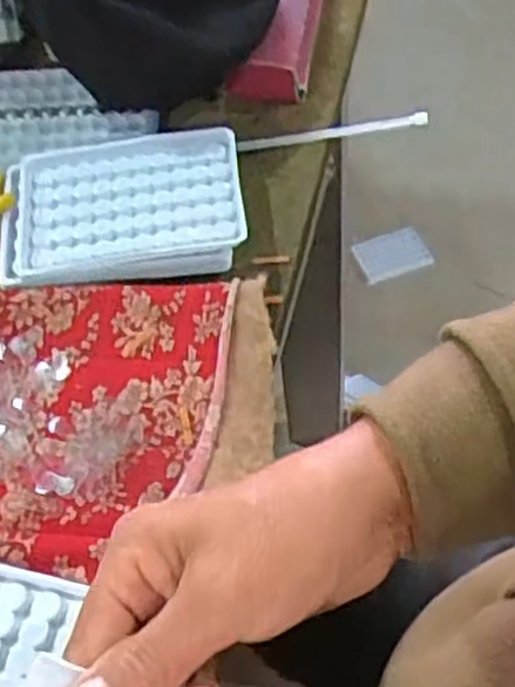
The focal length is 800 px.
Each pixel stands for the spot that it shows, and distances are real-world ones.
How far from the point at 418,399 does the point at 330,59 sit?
371 mm

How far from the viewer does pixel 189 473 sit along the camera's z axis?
0.387 m

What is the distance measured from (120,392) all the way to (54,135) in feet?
0.663

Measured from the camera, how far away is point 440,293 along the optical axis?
4.320ft

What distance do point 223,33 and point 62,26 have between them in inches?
3.63

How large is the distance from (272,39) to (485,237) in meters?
0.951

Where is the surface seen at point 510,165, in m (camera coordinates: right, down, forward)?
(0.472, -0.328, 1.465)

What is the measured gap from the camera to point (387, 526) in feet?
0.867

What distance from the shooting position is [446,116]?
144.9cm

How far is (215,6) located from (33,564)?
0.340m

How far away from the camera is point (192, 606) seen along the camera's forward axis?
241 millimetres

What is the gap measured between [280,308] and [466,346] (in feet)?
0.613

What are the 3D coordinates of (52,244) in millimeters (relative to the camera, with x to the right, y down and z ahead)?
(-113, -54, 471)

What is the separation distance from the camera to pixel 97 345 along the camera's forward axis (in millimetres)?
435

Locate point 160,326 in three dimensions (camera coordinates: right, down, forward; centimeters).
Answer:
(-5.0, -0.8, 43.6)

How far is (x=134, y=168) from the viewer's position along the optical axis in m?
0.494

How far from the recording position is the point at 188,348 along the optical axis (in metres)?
0.427

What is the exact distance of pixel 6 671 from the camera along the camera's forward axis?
0.329m
